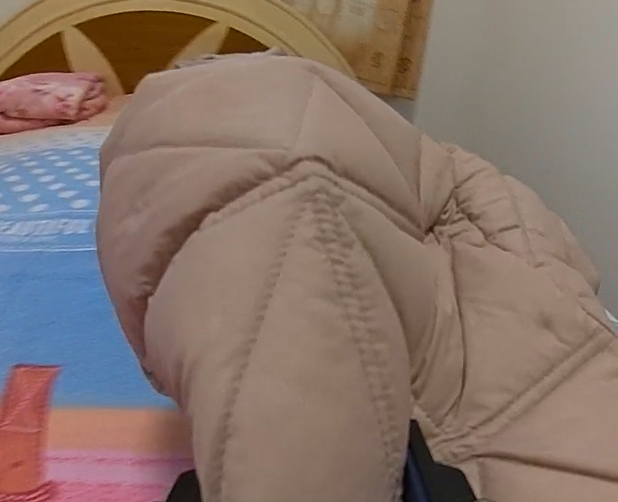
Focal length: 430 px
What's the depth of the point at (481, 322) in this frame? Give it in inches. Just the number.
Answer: 5.4
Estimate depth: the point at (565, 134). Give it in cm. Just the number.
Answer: 142.6
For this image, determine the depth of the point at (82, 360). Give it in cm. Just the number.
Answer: 32.3
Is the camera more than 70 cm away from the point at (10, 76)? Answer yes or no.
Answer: yes
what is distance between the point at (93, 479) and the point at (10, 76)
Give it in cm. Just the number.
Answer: 173.5
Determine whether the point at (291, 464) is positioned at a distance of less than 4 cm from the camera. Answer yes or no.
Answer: no
